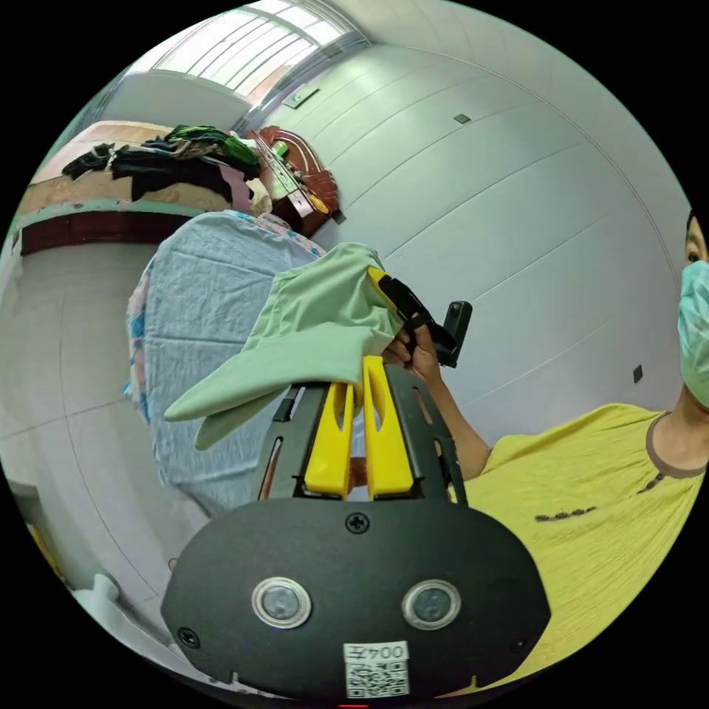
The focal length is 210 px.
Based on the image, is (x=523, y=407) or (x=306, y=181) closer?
(x=523, y=407)

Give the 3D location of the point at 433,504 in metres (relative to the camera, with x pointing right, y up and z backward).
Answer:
(0.022, -0.041, -0.050)

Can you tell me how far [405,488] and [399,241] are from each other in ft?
5.23

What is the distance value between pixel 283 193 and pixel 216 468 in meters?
2.06

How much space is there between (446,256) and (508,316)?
56.5cm

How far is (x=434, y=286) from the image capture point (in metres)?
1.30

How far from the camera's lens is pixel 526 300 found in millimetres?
1035

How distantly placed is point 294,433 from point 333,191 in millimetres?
2036

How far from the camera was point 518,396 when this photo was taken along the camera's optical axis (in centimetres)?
116.0

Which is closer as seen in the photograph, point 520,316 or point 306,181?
point 520,316

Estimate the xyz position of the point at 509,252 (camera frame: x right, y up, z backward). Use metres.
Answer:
(0.980, 0.703, -1.021)

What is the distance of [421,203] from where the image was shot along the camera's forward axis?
1.20m

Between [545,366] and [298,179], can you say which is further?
[298,179]

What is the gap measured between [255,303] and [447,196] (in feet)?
4.76

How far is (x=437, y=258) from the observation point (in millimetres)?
1249

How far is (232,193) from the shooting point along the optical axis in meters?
1.05

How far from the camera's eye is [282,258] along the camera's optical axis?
840 mm

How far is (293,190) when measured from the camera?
140.6 centimetres

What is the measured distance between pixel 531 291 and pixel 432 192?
96.2cm

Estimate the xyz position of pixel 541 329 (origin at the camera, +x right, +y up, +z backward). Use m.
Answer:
(1.181, 0.214, -1.019)

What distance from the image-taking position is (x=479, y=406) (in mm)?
1306

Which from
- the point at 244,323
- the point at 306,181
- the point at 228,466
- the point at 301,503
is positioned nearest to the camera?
the point at 301,503

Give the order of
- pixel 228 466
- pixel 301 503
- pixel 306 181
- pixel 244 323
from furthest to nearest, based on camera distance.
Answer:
pixel 306 181 > pixel 244 323 > pixel 228 466 > pixel 301 503
